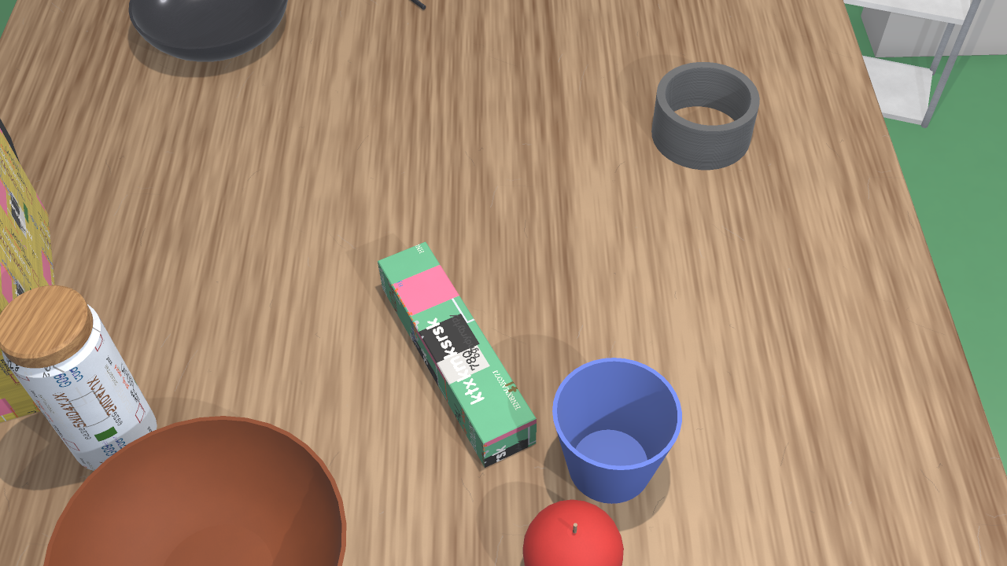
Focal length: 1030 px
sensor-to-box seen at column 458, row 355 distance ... 76.5 cm
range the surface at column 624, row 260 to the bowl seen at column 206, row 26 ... 51.2 cm
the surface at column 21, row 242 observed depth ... 79.2 cm
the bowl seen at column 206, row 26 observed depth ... 105.8 cm
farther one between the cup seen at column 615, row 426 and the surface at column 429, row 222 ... the surface at column 429, row 222
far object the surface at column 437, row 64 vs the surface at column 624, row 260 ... the surface at column 437, row 64
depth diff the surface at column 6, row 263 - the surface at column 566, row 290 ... -11.3 cm
